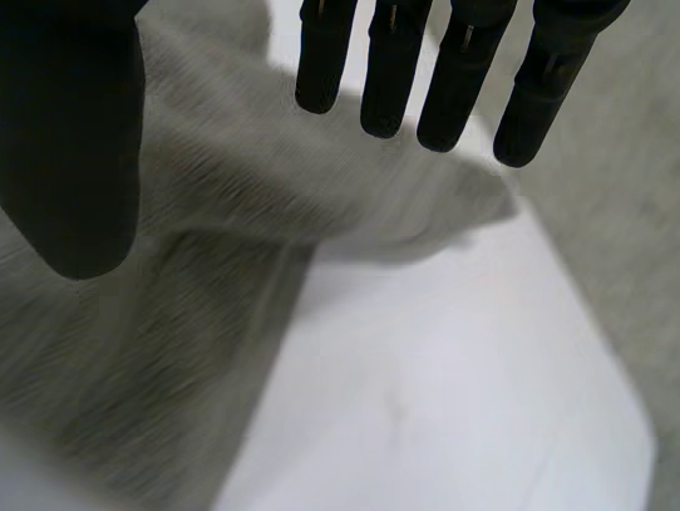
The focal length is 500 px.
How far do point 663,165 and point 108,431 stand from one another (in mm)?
556

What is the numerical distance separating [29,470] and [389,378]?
191mm

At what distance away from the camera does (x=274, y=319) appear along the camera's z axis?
25.5cm

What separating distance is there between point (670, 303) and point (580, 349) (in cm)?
11.8

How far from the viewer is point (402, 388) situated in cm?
30.0

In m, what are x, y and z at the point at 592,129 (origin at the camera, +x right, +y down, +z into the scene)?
(0.272, -0.136, 0.543)

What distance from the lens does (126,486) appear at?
0.177 m

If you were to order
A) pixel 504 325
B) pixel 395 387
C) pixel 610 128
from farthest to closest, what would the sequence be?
pixel 610 128, pixel 504 325, pixel 395 387

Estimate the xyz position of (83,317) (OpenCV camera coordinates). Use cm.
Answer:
(-10.2, 2.4, 19.0)

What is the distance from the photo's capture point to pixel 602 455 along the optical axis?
45.6cm

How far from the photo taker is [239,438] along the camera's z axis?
0.215 m

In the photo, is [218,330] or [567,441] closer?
[218,330]

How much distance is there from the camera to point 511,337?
423 millimetres

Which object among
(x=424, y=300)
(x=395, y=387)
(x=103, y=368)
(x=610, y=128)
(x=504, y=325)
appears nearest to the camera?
(x=103, y=368)

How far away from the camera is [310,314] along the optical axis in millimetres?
274

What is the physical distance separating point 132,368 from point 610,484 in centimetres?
43.4

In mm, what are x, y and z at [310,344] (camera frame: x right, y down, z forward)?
(-16, 48, 265)

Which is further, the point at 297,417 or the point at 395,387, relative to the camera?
the point at 395,387

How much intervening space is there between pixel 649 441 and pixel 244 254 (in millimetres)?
530

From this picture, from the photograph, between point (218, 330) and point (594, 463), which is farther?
point (594, 463)

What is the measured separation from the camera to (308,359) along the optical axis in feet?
0.851

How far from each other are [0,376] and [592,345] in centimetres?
55.4

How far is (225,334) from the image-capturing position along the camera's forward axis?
232 mm
